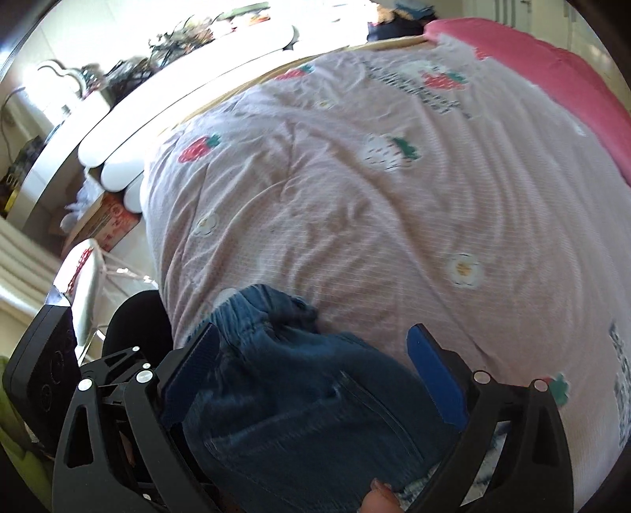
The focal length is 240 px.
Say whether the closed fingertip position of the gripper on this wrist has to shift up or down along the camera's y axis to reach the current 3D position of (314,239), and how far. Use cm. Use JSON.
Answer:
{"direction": "up", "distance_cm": 5.4}

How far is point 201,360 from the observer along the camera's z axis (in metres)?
0.090

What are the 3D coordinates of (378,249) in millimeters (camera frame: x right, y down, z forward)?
(55, -8, 197)

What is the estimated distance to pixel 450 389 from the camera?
66 millimetres

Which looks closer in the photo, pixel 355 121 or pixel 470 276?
pixel 470 276

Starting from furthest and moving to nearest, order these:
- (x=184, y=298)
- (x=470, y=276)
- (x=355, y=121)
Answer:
(x=355, y=121) > (x=184, y=298) > (x=470, y=276)

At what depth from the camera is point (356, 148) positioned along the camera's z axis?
0.252 metres

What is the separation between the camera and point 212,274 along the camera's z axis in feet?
0.718

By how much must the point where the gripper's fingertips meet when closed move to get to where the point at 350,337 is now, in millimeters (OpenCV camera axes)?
(21, 10, 8)

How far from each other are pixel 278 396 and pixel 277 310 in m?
0.050

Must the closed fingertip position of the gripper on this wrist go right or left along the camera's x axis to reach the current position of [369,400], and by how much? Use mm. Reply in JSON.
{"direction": "right", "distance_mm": 29}

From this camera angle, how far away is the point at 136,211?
1057 millimetres

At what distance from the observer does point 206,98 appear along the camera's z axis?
2.905 feet

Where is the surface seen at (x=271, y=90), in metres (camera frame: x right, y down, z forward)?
(-0.074, -0.297, 0.346)

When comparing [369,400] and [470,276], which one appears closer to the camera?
[369,400]

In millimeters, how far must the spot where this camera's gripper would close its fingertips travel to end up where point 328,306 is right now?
56

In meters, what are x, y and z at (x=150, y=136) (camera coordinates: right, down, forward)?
(-0.776, -0.587, 0.846)

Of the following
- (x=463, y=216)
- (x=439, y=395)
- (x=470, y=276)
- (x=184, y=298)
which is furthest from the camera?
(x=184, y=298)

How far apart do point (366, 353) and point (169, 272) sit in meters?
0.226

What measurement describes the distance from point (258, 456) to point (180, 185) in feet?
1.053

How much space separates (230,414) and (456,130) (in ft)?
1.225

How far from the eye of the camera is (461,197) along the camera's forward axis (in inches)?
8.01

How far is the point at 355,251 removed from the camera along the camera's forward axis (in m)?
0.200

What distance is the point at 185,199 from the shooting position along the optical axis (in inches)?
10.60

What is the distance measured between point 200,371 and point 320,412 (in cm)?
6.1

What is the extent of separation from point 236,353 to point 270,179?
0.628ft
